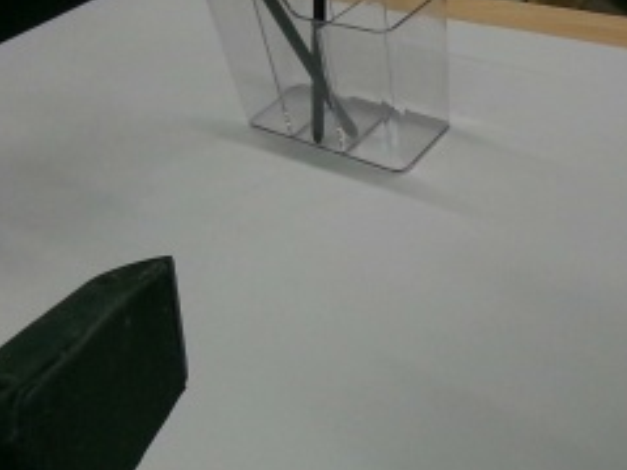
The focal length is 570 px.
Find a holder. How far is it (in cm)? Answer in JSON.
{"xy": [382, 50], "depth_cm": 27.2}
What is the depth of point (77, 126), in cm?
40.2
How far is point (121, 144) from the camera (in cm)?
37.8
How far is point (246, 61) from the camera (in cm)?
33.7
